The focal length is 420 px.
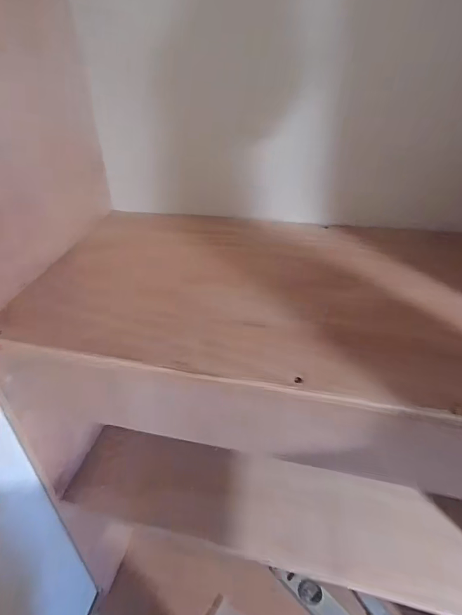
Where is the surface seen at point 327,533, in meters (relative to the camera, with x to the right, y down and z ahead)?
(0.140, 0.332, 0.648)

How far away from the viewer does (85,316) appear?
0.454m

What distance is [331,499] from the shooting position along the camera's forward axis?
668mm

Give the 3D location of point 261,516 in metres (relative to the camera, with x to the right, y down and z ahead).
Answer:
(0.044, 0.306, 0.640)

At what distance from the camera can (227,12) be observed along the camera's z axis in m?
0.541

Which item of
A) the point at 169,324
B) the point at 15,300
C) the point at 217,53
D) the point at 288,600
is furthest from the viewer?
the point at 288,600

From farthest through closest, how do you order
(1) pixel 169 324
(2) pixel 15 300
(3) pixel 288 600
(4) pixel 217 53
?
(3) pixel 288 600 → (4) pixel 217 53 → (2) pixel 15 300 → (1) pixel 169 324

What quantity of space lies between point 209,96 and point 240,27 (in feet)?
0.308

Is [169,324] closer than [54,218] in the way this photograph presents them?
Yes

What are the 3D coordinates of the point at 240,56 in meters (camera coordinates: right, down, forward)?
(0.013, -0.347, 0.567)

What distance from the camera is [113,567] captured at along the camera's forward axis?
0.908 m

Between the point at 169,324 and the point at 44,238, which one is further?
the point at 44,238

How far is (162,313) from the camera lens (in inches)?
17.77

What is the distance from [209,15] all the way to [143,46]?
99 mm

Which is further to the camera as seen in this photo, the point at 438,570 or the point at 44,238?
the point at 438,570

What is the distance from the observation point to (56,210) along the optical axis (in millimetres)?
555

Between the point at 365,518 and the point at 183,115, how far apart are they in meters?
0.662

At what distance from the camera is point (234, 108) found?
0.599m

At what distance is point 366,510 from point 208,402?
1.253 feet

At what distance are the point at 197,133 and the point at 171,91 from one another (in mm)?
68

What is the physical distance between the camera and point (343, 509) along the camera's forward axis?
668 millimetres

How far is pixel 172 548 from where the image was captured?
92.2cm

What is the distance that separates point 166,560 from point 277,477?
1.409 ft
